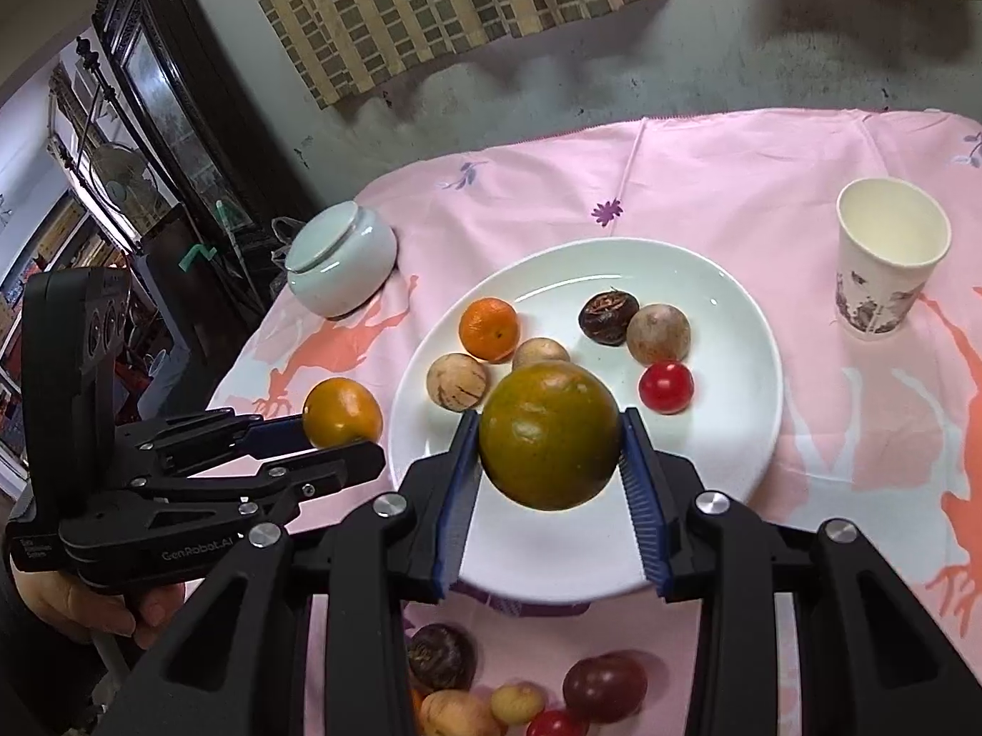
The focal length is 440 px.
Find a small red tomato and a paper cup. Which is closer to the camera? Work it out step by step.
Small red tomato: at (667, 384), depth ≈ 24.0 cm
Paper cup: at (894, 229), depth ≈ 20.7 cm
Depths: 20.7 < 24.0
Closer to the camera: paper cup
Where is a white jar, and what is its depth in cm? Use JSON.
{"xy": [342, 254], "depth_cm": 42.1}
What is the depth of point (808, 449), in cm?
20.9
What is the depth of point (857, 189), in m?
0.207
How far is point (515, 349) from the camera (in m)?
0.330
